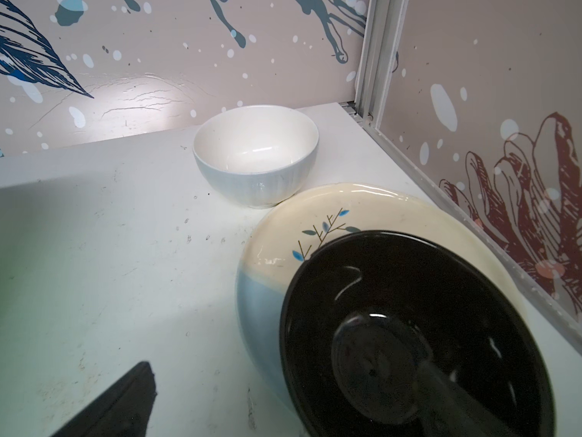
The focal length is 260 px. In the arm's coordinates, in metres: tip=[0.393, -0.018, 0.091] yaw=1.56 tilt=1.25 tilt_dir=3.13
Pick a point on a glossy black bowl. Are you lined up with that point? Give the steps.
Glossy black bowl: pixel (388, 304)
Going straight down, the gripper lands at: (282, 390)
Error right in the picture ≈ 0.067 m
Error up in the picture ≈ 0.055 m
Picture right, in the arm's axes = (cos(yaw), sin(yaw)) = (cos(1.56), sin(1.56)) = (0.011, 1.000)
Picture up, in the arm's axes = (-sin(yaw), cos(yaw)) = (-1.000, 0.011)
Move = error right · picture right + error up · picture up = 0.067 · (0.011, 1.000) + 0.055 · (-1.000, 0.011) = (-0.054, 0.068) m
Target = tip + move = (0.393, -0.018) + (-0.054, 0.068) = (0.339, 0.050) m
Distance to move = √((-0.054)² + 0.068²) = 0.087 m
Lined up (within 0.02 m)? 0.087 ≥ 0.02, so no
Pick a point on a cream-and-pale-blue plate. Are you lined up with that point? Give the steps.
Cream-and-pale-blue plate: pixel (337, 209)
Going straight down, the gripper lands at: (282, 390)
Error right in the picture ≈ 0.053 m
Error up in the picture ≈ 0.164 m
Picture right, in the arm's axes = (cos(yaw), sin(yaw)) = (cos(1.56), sin(1.56)) = (0.011, 1.000)
Picture up, in the arm's axes = (-sin(yaw), cos(yaw)) = (-1.000, 0.011)
Move = error right · picture right + error up · picture up = 0.053 · (0.011, 1.000) + 0.164 · (-1.000, 0.011) = (-0.163, 0.055) m
Target = tip + move = (0.393, -0.018) + (-0.163, 0.055) = (0.230, 0.037) m
Distance to move = √((-0.163)² + 0.055²) = 0.172 m
Lined up (within 0.02 m)? 0.172 ≥ 0.02, so no
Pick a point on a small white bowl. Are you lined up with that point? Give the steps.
Small white bowl: pixel (255, 145)
Going straight down, the gripper lands at: (282, 390)
Error right in the picture ≈ -0.035 m
Error up in the picture ≈ 0.254 m
Picture right, in the arm's axes = (cos(yaw), sin(yaw)) = (cos(1.56), sin(1.56)) = (0.011, 1.000)
Picture up, in the arm's axes = (-sin(yaw), cos(yaw)) = (-1.000, 0.011)
Move = error right · picture right + error up · picture up = -0.035 · (0.011, 1.000) + 0.254 · (-1.000, 0.011) = (-0.254, -0.032) m
Target = tip + move = (0.393, -0.018) + (-0.254, -0.032) = (0.139, -0.050) m
Distance to move = √((-0.254)² + (-0.032)²) = 0.256 m
Lined up (within 0.02 m)? 0.256 ≥ 0.02, so no
